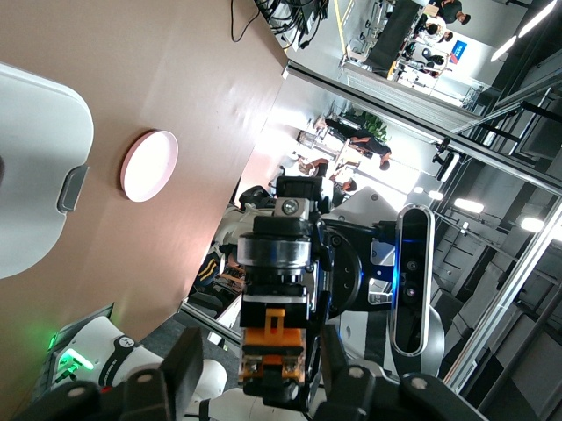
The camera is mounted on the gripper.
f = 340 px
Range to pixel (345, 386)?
11 cm
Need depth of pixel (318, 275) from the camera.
21 cm
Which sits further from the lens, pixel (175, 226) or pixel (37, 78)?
pixel (175, 226)
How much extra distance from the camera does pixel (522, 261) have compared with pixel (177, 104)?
50 cm
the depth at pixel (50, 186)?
40 cm
